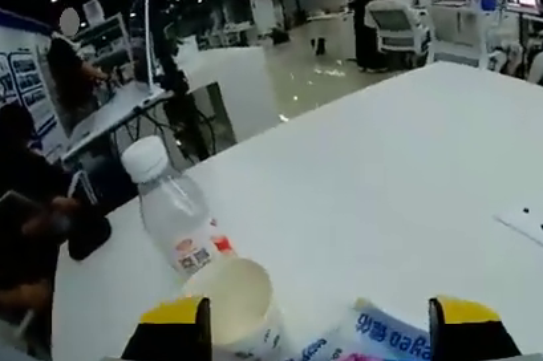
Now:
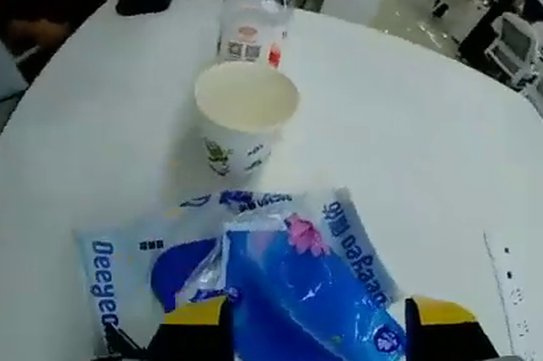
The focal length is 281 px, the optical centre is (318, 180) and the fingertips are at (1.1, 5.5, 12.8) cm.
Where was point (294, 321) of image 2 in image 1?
out of view
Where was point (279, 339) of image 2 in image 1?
out of view
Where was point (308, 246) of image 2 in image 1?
out of view
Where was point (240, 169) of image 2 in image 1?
[268, 350]
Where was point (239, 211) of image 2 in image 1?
out of view
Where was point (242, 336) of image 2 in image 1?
out of view
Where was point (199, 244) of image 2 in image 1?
out of view
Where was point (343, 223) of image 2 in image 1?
[379, 327]
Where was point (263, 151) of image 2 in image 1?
[274, 330]
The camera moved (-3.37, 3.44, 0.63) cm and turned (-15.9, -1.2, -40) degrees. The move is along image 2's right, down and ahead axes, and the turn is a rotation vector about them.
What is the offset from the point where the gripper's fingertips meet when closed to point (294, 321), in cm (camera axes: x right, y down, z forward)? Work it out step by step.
Same point in image 1: out of view, so can't triangulate
Estimated depth ≈ 14.2 cm
Right of the camera ≈ -1.4 cm
Down from the camera ≈ 7.9 cm
From the fingertips = (right, down, depth) − fingertips = (-1.4, 7.9, 14.2) − (1.1, 5.5, 12.8) = (-2.5, 2.4, 1.4) cm
Is that point where the fingertips would close? no
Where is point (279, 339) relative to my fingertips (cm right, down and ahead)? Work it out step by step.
Same point in image 1: out of view, so can't triangulate
Estimated depth ≈ 14.2 cm
Right of the camera ≈ -2.3 cm
Down from the camera ≈ 9.1 cm
From the fingertips = (right, down, depth) − fingertips = (-2.3, 9.1, 14.2) − (1.1, 5.5, 12.8) = (-3.4, 3.6, 1.4) cm
Is that point where the fingertips would close? no
